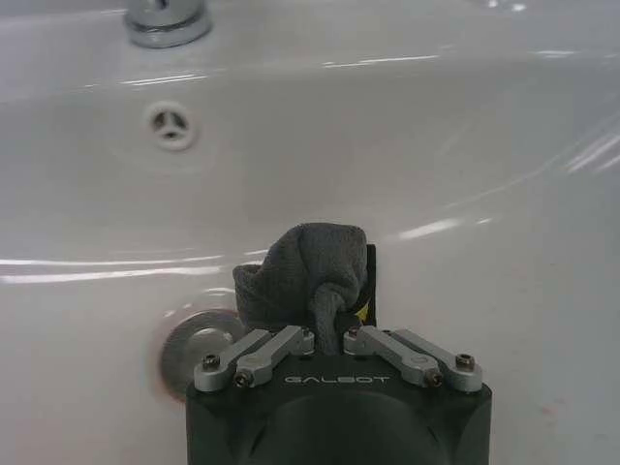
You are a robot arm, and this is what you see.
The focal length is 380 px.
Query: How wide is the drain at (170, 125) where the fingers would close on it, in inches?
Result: About 1.1 in.
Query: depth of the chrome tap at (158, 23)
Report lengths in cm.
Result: The camera is 22.7 cm from the chrome tap at (158, 23).
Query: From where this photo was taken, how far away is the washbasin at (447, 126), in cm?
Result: Somewhere near 23.9 cm.
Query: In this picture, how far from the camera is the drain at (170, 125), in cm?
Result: It's roughly 22.6 cm from the lens.
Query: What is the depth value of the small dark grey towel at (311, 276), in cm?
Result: About 18.6 cm.
